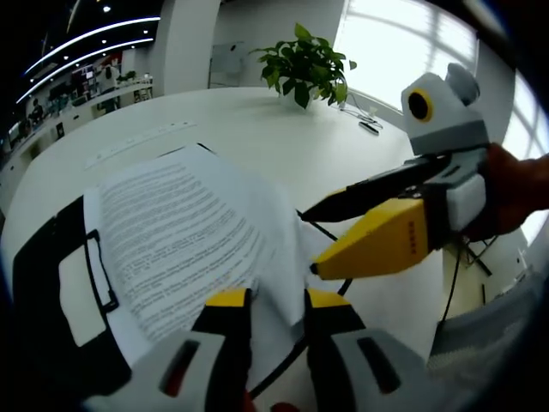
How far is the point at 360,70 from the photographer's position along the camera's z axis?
155.3 cm

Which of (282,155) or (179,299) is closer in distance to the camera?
(179,299)

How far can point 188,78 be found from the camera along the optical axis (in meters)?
1.922

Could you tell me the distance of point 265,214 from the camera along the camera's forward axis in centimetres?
18.2

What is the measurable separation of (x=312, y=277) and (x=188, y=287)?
0.097 m

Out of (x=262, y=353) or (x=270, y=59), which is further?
(x=270, y=59)

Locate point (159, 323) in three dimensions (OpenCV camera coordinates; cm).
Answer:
(-8.3, 8.4, 8.8)

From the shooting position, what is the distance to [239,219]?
0.569ft

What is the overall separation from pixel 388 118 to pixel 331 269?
7.549 ft

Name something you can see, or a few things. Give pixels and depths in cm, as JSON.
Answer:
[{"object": "page", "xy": [188, 222], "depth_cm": 16.0}]

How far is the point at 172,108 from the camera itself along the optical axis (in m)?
0.483

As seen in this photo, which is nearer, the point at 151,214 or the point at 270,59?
the point at 151,214

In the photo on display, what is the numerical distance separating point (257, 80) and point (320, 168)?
2760mm

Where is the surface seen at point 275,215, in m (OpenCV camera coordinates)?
(-0.001, 0.009, 0.182)

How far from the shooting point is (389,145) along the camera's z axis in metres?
0.596

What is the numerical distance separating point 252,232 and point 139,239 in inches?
4.40

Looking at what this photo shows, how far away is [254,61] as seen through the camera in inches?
83.69

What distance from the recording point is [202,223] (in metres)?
0.162
